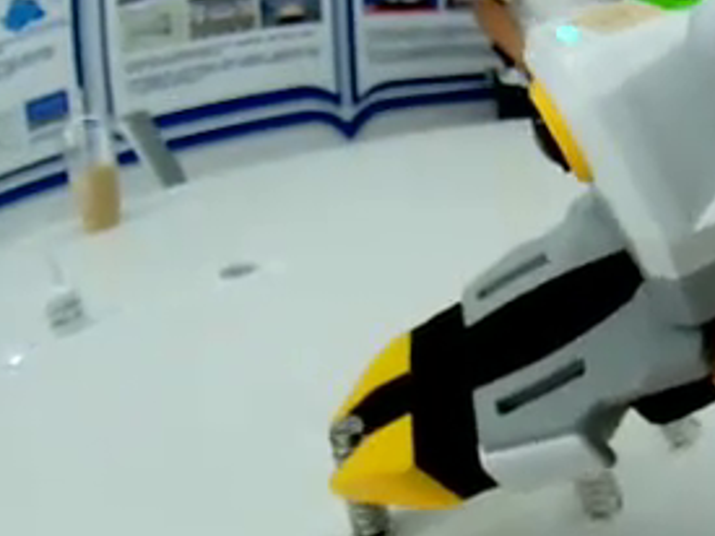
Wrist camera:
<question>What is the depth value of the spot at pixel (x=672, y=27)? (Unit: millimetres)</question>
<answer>Around 86 millimetres</answer>
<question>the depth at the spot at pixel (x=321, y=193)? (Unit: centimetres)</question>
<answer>Around 77.0 centimetres</answer>
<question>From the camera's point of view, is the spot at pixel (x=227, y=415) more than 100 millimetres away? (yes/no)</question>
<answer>Yes</answer>
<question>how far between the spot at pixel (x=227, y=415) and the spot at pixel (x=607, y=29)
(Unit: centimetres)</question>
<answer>Around 27.4 centimetres</answer>
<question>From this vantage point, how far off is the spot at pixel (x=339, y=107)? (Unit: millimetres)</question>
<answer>Around 2334 millimetres</answer>
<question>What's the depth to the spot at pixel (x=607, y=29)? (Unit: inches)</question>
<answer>Around 3.8 inches</answer>
